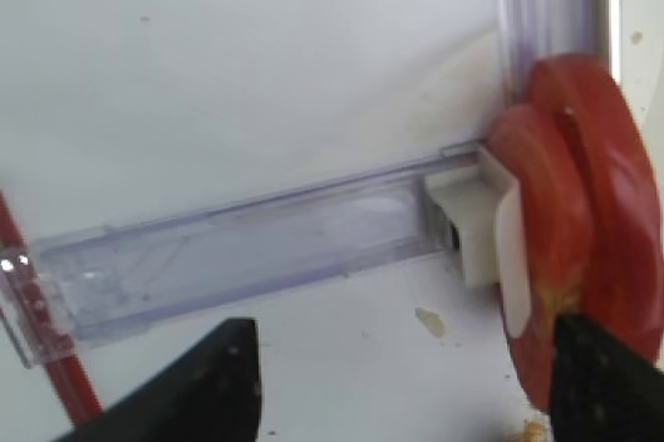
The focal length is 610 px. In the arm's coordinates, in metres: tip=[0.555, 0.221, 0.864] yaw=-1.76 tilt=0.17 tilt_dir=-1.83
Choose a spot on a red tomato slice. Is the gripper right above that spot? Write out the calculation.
Red tomato slice: pixel (525, 141)
Going straight down, the gripper lands at: (358, 204)
Gap right in the picture ≈ 0.038 m
Gap up in the picture ≈ 0.032 m
Picture right, in the arm's axes = (cos(yaw), sin(yaw)) = (cos(-1.76), sin(-1.76)) = (-0.188, -0.982)
Picture up, in the arm's axes = (-sin(yaw), cos(yaw)) = (0.982, -0.188)
Move = gap right · picture right + gap up · picture up = 0.038 · (-0.188, -0.982) + 0.032 · (0.982, -0.188) = (0.024, -0.043) m
New position = tip + move = (0.555, 0.221) + (0.024, -0.043) = (0.579, 0.178) m
Distance to move = √(0.024² + (-0.043)²) = 0.049 m
Lined up (within 0.02 m)? 0.049 ≥ 0.02, so no
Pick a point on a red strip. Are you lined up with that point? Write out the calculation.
Red strip: pixel (70, 382)
Going straight down, the gripper lands at: (358, 204)
Gap right in the picture ≈ -0.099 m
Gap up in the picture ≈ -0.058 m
Picture right, in the arm's axes = (cos(yaw), sin(yaw)) = (cos(-1.76), sin(-1.76)) = (-0.188, -0.982)
Picture up, in the arm's axes = (-sin(yaw), cos(yaw)) = (0.982, -0.188)
Move = gap right · picture right + gap up · picture up = -0.099 · (-0.188, -0.982) + (-0.058) · (0.982, -0.188) = (-0.038, 0.108) m
New position = tip + move = (0.555, 0.221) + (-0.038, 0.108) = (0.517, 0.329) m
Distance to move = √((-0.038)² + 0.108²) = 0.114 m
Lined up (within 0.02 m)? 0.114 ≥ 0.02, so no
